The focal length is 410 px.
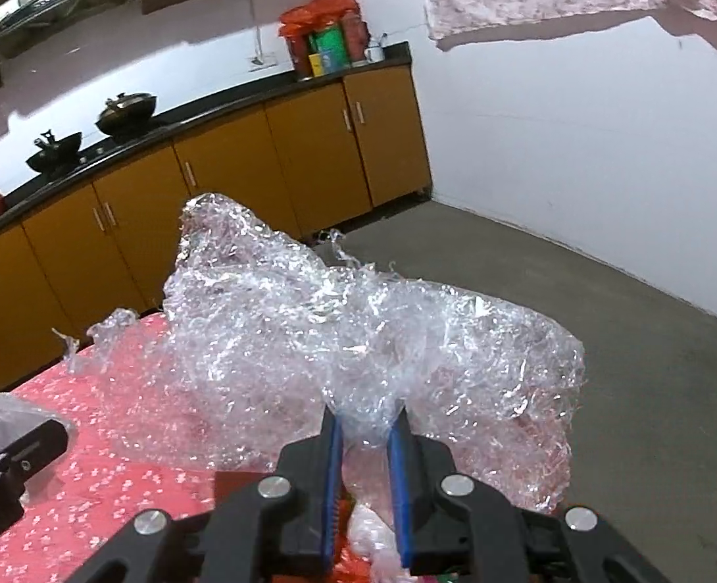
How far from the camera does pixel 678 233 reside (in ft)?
3.040

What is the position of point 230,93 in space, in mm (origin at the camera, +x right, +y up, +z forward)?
(-702, 1096, 1955)

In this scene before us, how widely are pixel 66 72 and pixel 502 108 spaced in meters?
2.162

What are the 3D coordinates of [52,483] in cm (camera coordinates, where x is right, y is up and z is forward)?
(-32.8, -19.8, 30.1)

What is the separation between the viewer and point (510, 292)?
1.266 metres

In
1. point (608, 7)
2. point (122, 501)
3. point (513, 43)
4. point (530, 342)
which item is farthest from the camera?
point (513, 43)

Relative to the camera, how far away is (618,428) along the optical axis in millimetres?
725

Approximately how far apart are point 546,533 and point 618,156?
1.326 m

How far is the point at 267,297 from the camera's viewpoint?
14.8cm

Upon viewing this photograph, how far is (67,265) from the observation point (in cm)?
141.7

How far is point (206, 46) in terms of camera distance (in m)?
1.801

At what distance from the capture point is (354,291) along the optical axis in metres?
0.149

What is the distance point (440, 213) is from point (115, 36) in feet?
6.589

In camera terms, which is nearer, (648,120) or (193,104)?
(648,120)

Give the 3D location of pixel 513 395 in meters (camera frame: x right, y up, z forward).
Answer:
(0.052, -0.035, 0.126)

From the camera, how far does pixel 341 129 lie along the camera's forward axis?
1762 millimetres

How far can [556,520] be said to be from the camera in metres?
0.065

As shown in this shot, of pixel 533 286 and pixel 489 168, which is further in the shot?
pixel 489 168

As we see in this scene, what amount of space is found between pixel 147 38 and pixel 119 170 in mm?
905

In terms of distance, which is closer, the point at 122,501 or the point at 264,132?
the point at 122,501

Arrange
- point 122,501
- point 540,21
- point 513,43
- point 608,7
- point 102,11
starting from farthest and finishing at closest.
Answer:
point 102,11, point 513,43, point 540,21, point 608,7, point 122,501

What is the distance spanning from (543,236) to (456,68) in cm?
79.9
